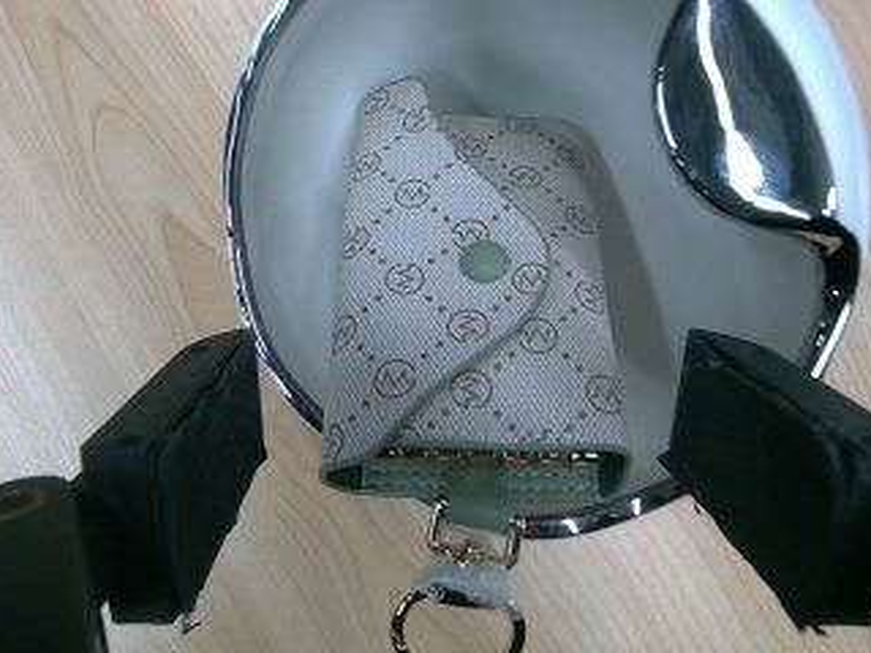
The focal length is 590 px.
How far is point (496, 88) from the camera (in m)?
0.163
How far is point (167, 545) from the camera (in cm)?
6.6
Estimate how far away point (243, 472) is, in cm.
9.0
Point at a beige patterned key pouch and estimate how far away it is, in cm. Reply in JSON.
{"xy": [477, 409], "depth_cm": 11.7}
